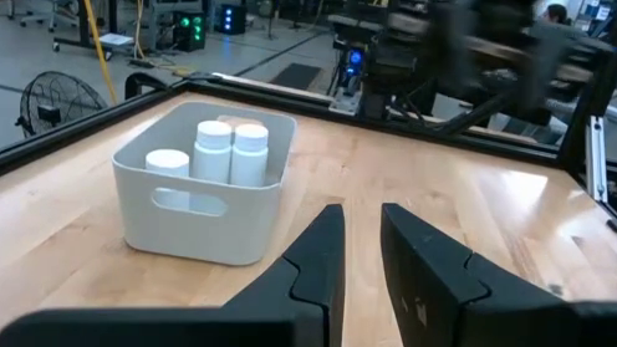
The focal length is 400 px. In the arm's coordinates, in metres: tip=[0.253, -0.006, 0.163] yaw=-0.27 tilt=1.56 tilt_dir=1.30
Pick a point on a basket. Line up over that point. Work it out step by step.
Basket: at (182, 233)
Where the gripper would land: below the image
Offset right in the image ≈ -0.100 m
Offset up in the image ≈ 0.189 m
Image right, in the arm's axes = (cos(yaw), sin(yaw)) = (cos(-0.27), sin(-0.27)) = (0.964, -0.267)
Image up, in the arm's axes = (-sin(yaw), cos(yaw)) = (0.267, 0.964)
Move = offset right × image right + offset up × image up = -0.100 × (0.964, -0.267) + 0.189 × (0.267, 0.964) = (-0.046, 0.209) m
New position = tip + move = (0.253, -0.006) + (-0.046, 0.209) = (0.207, 0.203) m
Distance to move = √((-0.046)² + 0.209²) = 0.214 m
Lined up to begin with (within 0.02 m)? 0.214 ≥ 0.02, so no
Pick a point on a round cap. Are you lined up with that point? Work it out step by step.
Round cap: at (164, 161)
Where the gripper would land: below the image
Offset right in the image ≈ -0.129 m
Offset up in the image ≈ 0.221 m
Image right, in the arm's axes = (cos(yaw), sin(yaw)) = (cos(-0.27), sin(-0.27)) = (0.964, -0.267)
Image up, in the arm's axes = (-sin(yaw), cos(yaw)) = (0.267, 0.964)
Move = offset right × image right + offset up × image up = -0.129 × (0.964, -0.267) + 0.221 × (0.267, 0.964) = (-0.065, 0.247) m
New position = tip + move = (0.253, -0.006) + (-0.065, 0.247) = (0.188, 0.241) m
Distance to move = √((-0.065)² + 0.247²) = 0.255 m
Lined up (within 0.02 m)? 0.255 ≥ 0.02, so no
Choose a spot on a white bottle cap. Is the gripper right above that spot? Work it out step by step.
White bottle cap: at (214, 131)
Where the gripper would land: below the image
Offset right in the image ≈ -0.108 m
Offset up in the image ≈ 0.311 m
Image right, in the arm's axes = (cos(yaw), sin(yaw)) = (cos(-0.27), sin(-0.27)) = (0.964, -0.267)
Image up, in the arm's axes = (-sin(yaw), cos(yaw)) = (0.267, 0.964)
Move = offset right × image right + offset up × image up = -0.108 × (0.964, -0.267) + 0.311 × (0.267, 0.964) = (-0.021, 0.329) m
New position = tip + move = (0.253, -0.006) + (-0.021, 0.329) = (0.232, 0.323) m
Distance to move = √((-0.021)² + 0.329²) = 0.330 m
Lined up (within 0.02 m)? 0.330 ≥ 0.02, so no
